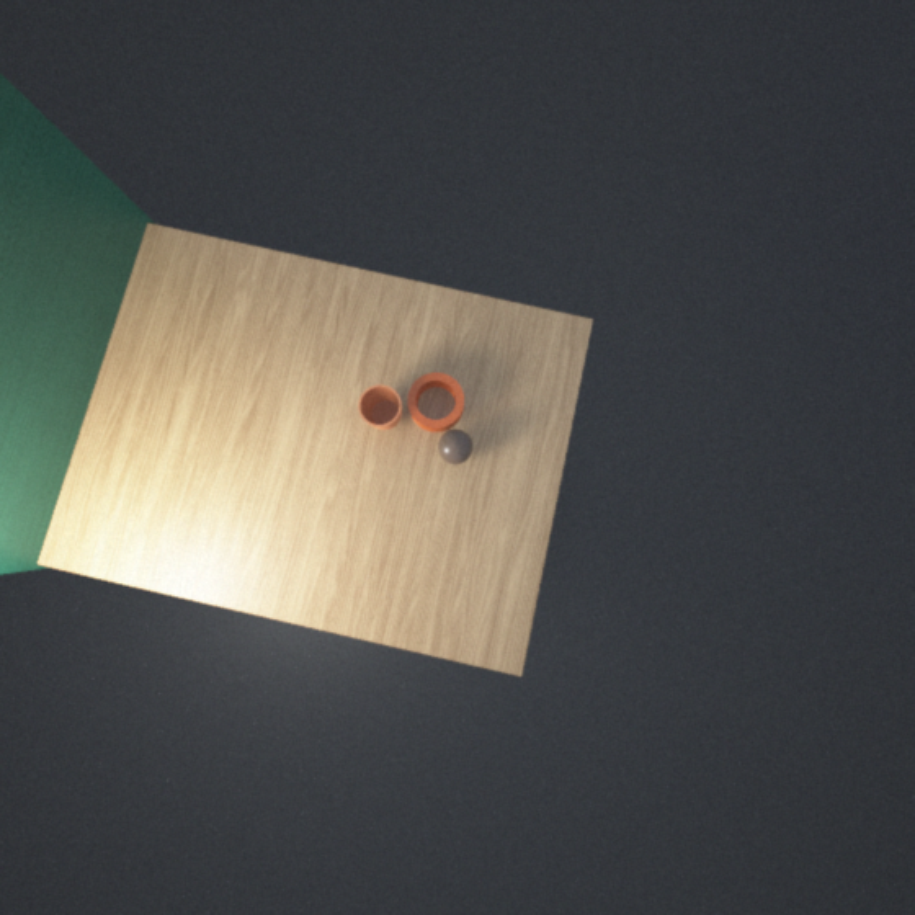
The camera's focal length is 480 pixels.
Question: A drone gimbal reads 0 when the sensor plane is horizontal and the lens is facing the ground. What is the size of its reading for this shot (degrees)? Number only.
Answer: 7

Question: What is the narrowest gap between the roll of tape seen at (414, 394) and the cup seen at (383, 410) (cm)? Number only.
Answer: 1

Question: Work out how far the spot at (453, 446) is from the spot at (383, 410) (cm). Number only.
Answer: 17

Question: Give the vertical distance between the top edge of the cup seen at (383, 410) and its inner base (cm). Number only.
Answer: 7

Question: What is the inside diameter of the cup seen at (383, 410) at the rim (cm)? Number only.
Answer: 7

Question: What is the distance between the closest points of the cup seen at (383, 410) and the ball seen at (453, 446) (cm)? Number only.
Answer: 8

